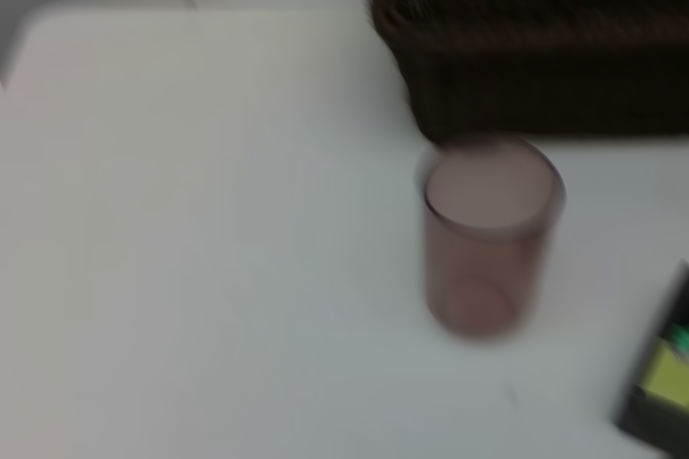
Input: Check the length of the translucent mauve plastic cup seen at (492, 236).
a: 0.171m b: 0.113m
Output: b
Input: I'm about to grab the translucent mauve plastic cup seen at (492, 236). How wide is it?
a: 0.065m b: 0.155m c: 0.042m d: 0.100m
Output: a
